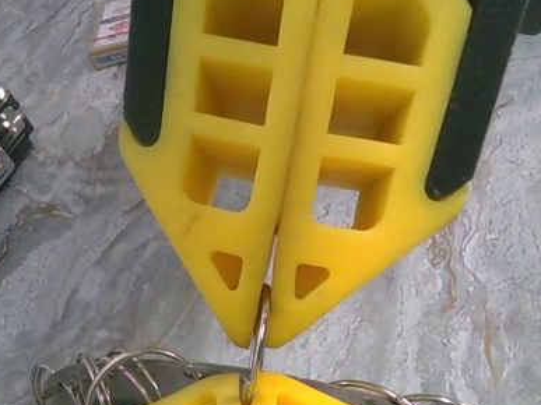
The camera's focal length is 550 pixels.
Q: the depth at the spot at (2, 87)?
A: 38.6 cm
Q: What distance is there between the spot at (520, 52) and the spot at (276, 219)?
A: 36.3 cm
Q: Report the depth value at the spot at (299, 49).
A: 7.6 cm
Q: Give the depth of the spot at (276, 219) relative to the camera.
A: 8.2 cm
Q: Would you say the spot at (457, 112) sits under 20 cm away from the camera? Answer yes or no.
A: yes
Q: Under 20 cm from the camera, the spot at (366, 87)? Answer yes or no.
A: yes
